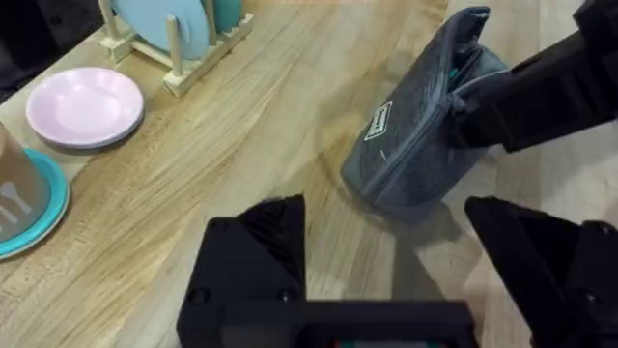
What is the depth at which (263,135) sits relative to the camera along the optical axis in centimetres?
30.9

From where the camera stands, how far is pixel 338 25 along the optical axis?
413mm

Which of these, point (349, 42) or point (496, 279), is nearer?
point (496, 279)

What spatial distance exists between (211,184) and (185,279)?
0.07 meters

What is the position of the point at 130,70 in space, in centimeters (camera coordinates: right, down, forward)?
(-15.8, -9.7, 31.8)

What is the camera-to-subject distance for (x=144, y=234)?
245mm

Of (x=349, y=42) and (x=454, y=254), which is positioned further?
(x=349, y=42)

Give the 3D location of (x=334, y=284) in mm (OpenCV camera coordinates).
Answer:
(20, 77, 253)

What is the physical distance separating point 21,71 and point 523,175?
5.039 ft

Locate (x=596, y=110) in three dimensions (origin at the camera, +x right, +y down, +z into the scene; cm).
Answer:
(13.7, -3.2, 16.7)

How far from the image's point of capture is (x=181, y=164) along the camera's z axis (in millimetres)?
279

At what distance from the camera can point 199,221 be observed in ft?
0.84

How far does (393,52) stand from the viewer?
0.41 metres

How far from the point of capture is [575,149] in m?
0.38

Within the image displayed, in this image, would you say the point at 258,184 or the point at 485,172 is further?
the point at 485,172

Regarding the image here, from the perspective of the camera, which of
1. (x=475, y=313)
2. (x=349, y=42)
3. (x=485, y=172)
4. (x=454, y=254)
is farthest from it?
(x=349, y=42)

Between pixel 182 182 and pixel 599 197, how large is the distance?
398 mm

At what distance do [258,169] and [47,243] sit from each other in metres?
0.15

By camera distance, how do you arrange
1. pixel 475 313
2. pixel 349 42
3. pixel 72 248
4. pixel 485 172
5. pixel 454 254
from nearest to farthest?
pixel 72 248, pixel 475 313, pixel 454 254, pixel 485 172, pixel 349 42

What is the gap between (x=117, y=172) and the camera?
265 millimetres

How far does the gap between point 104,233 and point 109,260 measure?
0.02 meters

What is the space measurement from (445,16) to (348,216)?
0.34 meters

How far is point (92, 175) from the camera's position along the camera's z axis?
0.26 metres
